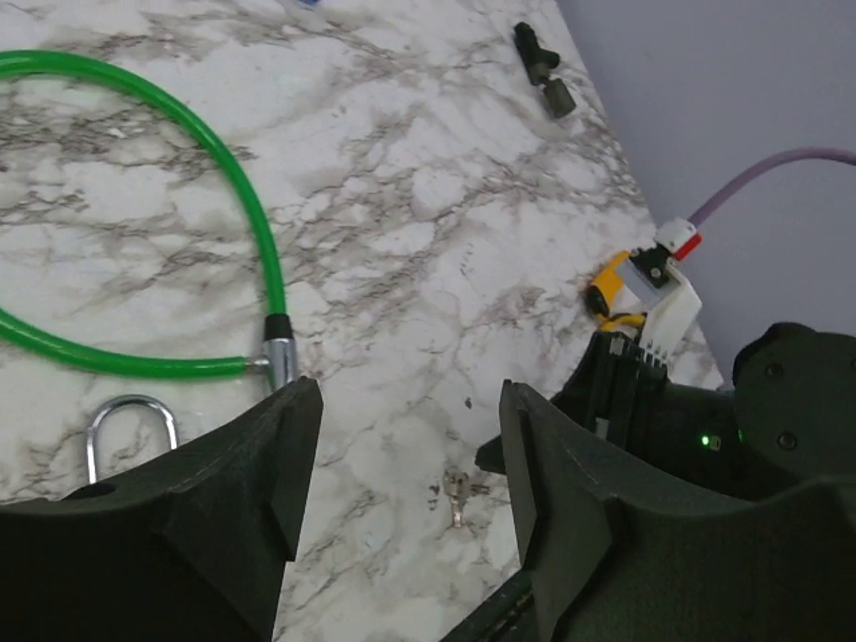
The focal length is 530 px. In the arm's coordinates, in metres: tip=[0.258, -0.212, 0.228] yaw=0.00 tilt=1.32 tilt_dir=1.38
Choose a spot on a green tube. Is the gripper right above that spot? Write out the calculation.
Green tube: at (141, 367)
Going straight down, the gripper lands at: (210, 469)
Gap right in the image: about -0.049 m
Gap up in the image: about 0.053 m
Image right, in the arm's axes = (cos(yaw), sin(yaw)) = (cos(0.00), sin(0.00)) = (1.000, 0.000)
Image up, in the arm's axes = (-sin(yaw), cos(yaw)) = (0.000, 1.000)
Move = gap right * image right + gap up * image up = -0.049 * (1.000, 0.000) + 0.053 * (0.000, 1.000) = (-0.049, 0.053) m
New position = tip + move = (0.258, -0.212) + (-0.049, 0.053) = (0.209, -0.159) m
Length of the move = sqrt((-0.049)^2 + 0.053^2) = 0.072 m
Lined up (within 0.02 m)? 0.072 >= 0.02, so no
